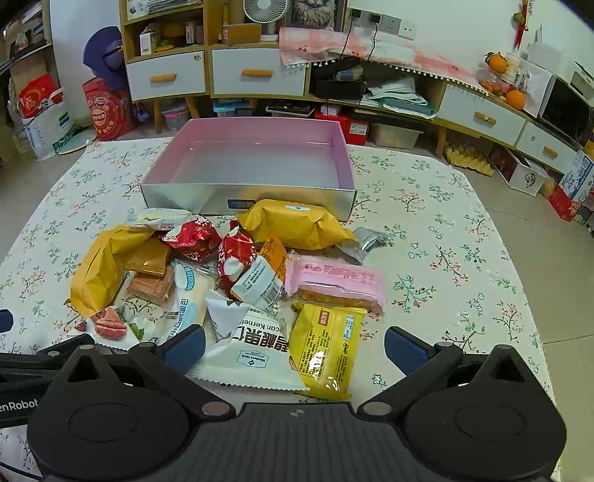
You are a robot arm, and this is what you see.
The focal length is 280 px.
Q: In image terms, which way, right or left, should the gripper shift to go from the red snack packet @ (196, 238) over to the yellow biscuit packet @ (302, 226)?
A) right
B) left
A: A)
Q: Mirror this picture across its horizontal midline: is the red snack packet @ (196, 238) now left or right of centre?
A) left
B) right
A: A)
